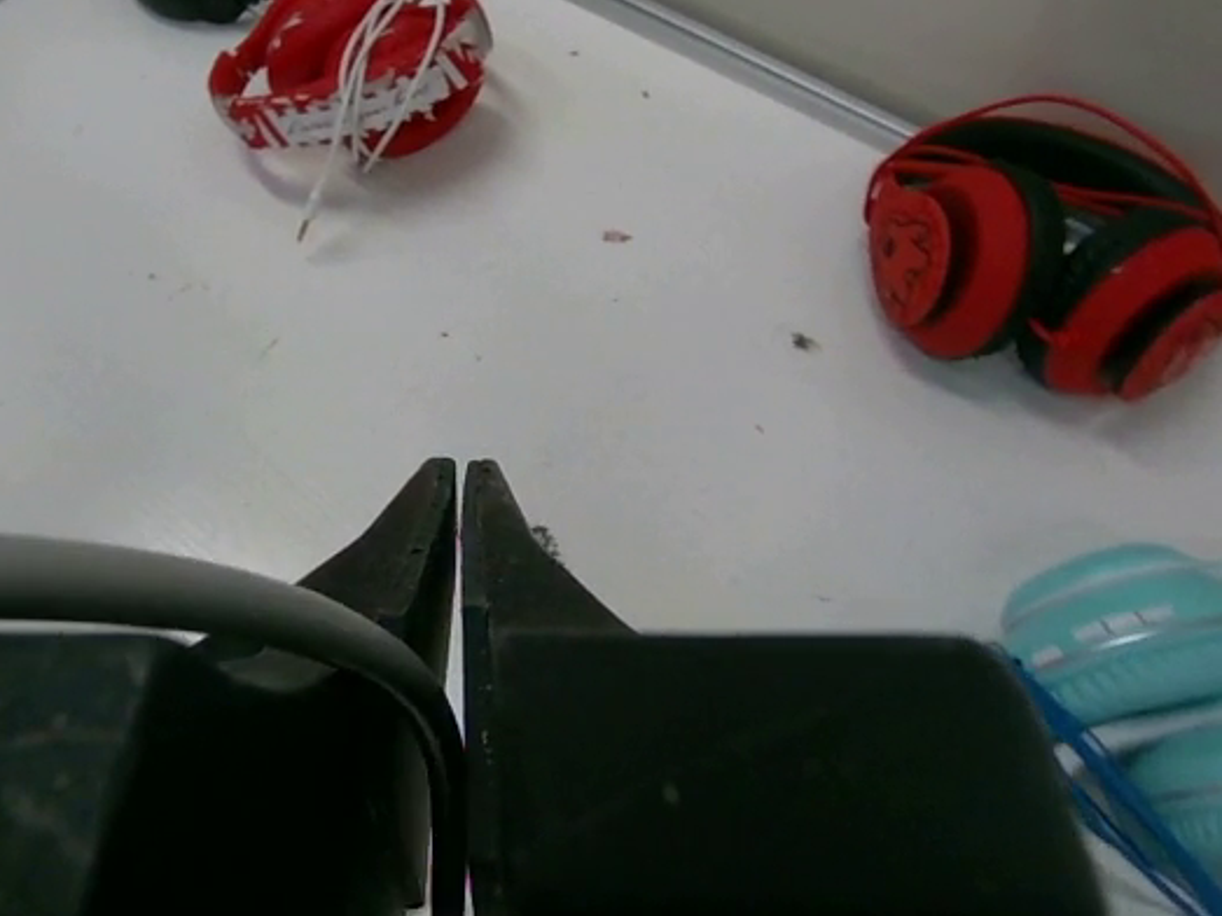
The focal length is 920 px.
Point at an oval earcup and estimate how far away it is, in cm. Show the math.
Location: (1001, 211)
Opposite edges: (975, 353), (997, 167)
Span in pixels = sqrt((997 - 975)^2 + (353 - 167)^2) = 187 px
True span ≈ 8.1 cm
Distance from the camera = focal length * true span / span in pixels = 920 * 8.1 / 187 = 39.9 cm
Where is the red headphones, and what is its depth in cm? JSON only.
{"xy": [1059, 241], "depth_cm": 37.9}
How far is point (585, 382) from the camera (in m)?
0.442
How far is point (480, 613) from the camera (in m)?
0.085
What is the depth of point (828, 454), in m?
0.415
